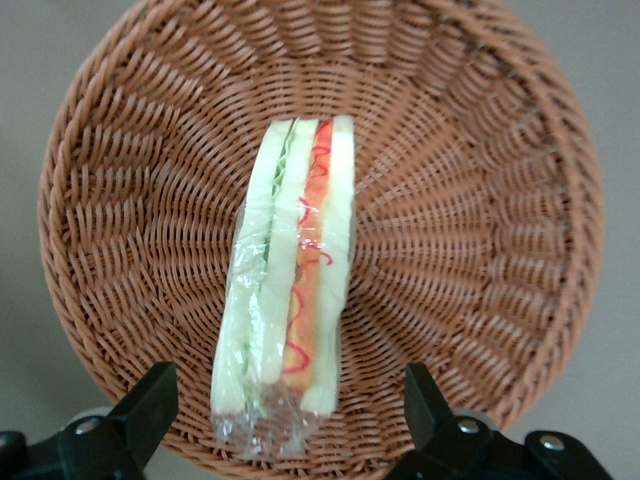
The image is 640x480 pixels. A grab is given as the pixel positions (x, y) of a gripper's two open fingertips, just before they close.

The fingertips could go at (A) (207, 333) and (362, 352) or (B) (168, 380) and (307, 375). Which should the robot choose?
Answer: A

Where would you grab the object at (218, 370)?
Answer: [[196, 307], [375, 313]]

